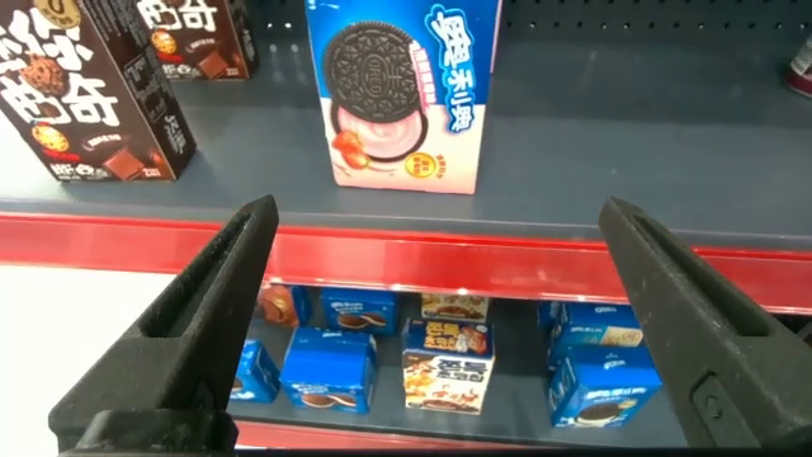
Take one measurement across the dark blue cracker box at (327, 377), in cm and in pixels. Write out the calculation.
Physical size ≈ 10.8 cm
Opposite edges: (324, 408), (333, 330)
Apparent size = √((333 − 324)² + (408 − 330)²) = 79 px
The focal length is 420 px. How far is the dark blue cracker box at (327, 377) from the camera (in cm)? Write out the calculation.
Distance from the camera = focal length × physical size / apparent size = 420 × 10.8 / 79 = 57.4 cm
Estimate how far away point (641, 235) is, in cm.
10.4
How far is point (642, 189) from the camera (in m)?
0.284
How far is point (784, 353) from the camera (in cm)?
7.2
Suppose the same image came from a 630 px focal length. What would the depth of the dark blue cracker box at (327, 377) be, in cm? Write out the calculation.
Distance from the camera = focal length × physical size / apparent size = 630 × 10.8 / 79 = 86.1 cm
